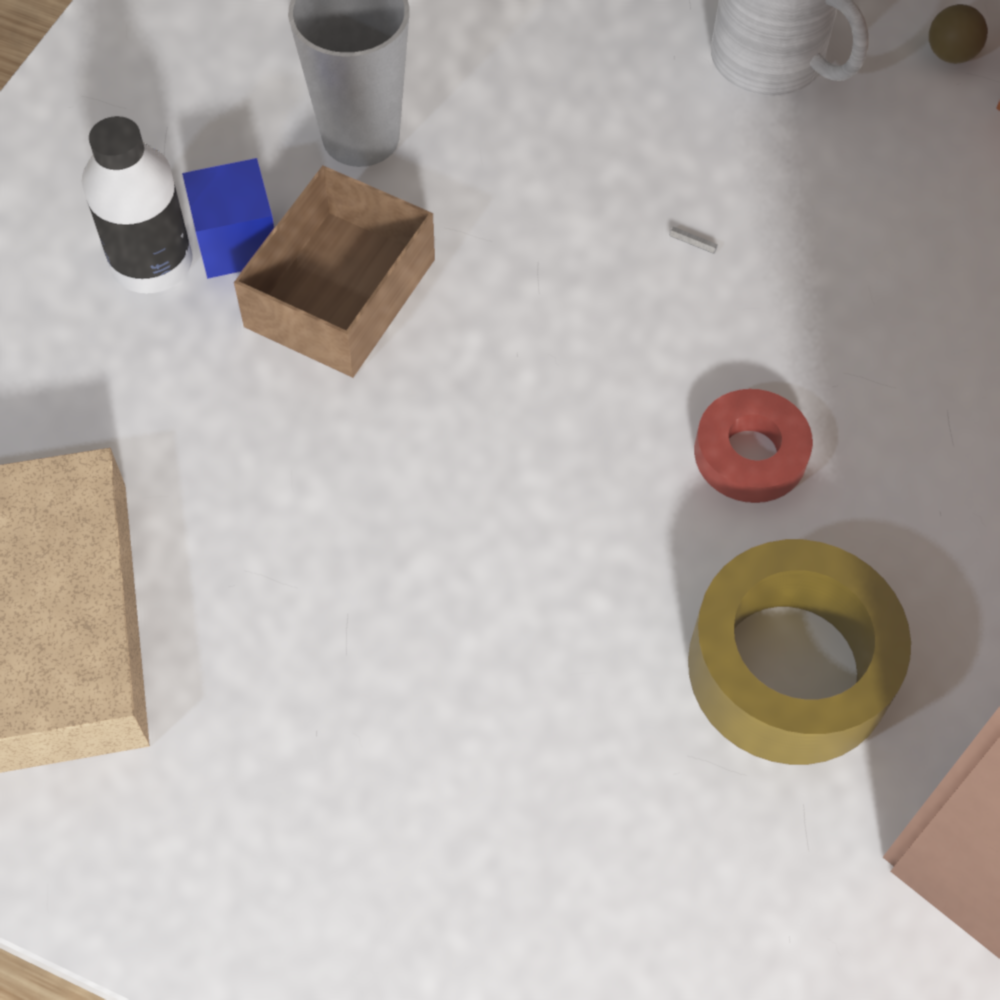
Say the depth of the tray at (336,270).
A: 102.8 cm B: 212.5 cm
Answer: A
What's the z-distance of the mug at (783,43) from the camera?
A: 67.6 cm B: 106.5 cm
Answer: B
What's the depth to the spot at pixel (384,249)?
A: 44.8 cm B: 103.7 cm C: 68.2 cm D: 157.7 cm
Answer: B
Which one is deeper in the image, the ball at (958,34) or the spot at pixel (9,57)?
A: the ball at (958,34) B: the spot at pixel (9,57)
Answer: B
